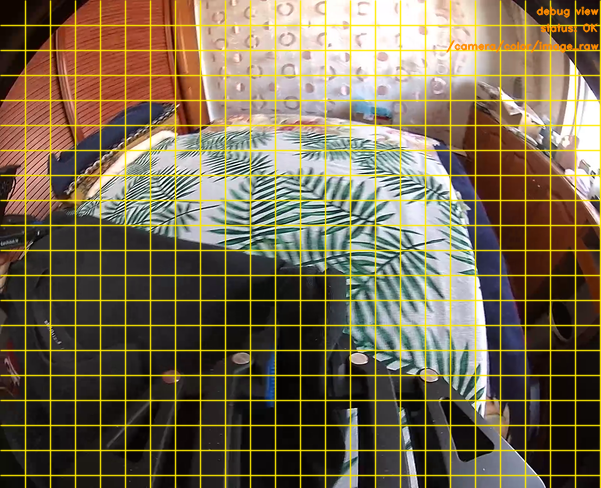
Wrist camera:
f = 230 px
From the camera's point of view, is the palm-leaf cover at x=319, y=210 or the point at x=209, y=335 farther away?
palm-leaf cover at x=319, y=210

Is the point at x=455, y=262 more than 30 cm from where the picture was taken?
No.

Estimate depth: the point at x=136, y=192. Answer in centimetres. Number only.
23

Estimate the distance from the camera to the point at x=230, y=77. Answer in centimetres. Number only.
158

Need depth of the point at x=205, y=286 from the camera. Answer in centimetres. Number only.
13

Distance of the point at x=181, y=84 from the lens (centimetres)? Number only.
90

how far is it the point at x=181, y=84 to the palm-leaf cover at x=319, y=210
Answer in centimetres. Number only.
133

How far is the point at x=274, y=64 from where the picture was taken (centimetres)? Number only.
143

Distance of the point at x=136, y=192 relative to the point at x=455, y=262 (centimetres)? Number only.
35

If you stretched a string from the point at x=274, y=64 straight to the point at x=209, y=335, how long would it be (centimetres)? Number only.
206

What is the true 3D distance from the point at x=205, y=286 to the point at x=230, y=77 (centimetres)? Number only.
223

